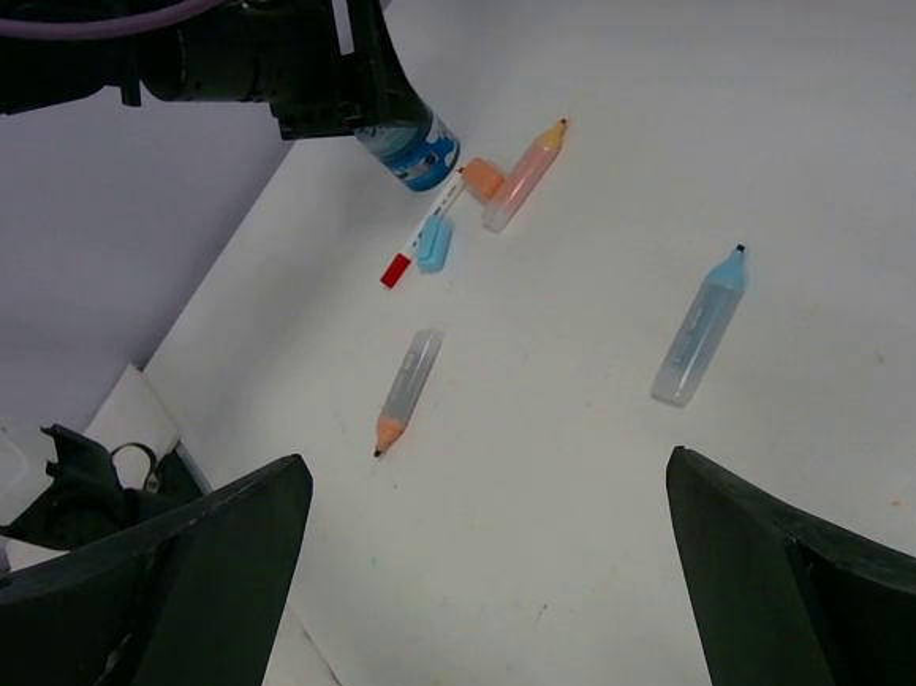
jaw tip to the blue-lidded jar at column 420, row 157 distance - 433 mm
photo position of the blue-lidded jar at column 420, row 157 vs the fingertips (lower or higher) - higher
